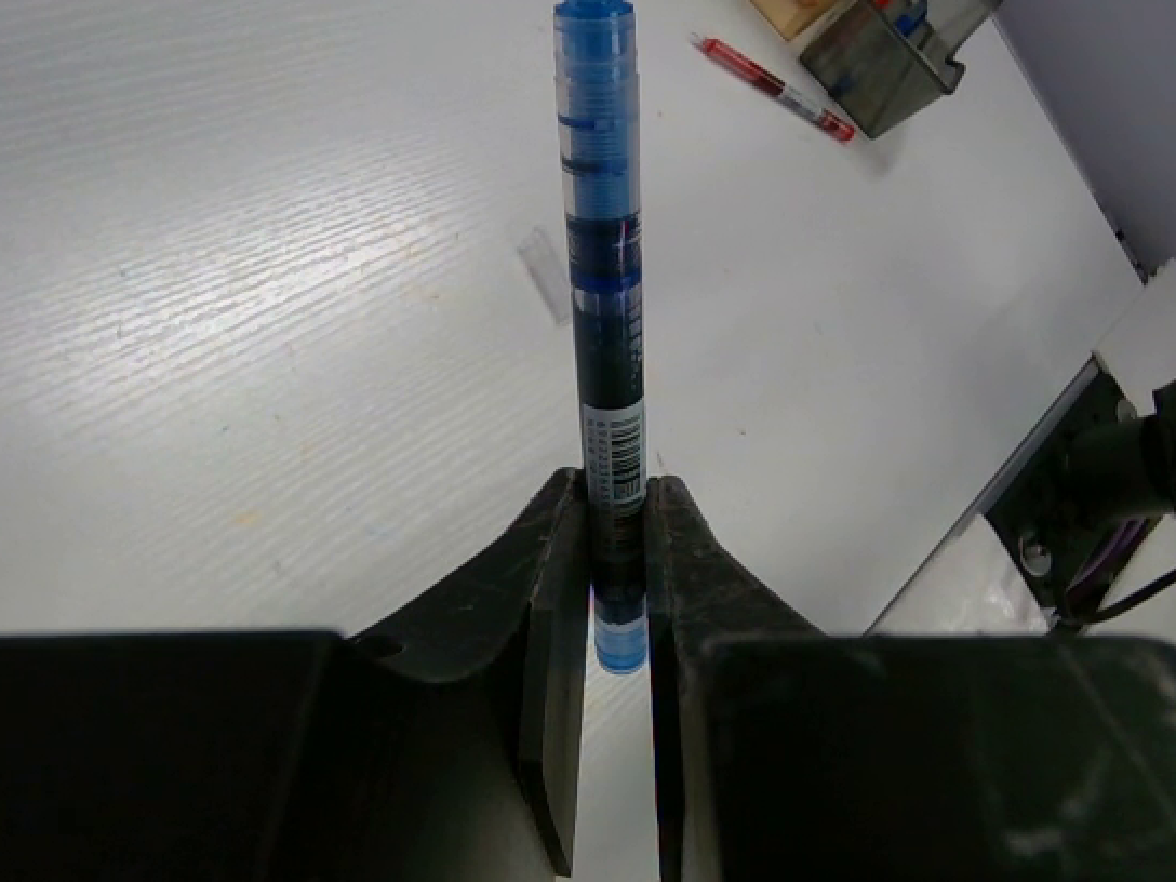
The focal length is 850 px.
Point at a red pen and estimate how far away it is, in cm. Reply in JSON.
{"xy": [716, 48], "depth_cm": 48.2}
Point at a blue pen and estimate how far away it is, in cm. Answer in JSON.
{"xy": [595, 27], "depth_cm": 9.3}
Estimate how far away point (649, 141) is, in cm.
44.0
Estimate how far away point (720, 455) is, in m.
0.412
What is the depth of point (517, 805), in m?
0.075
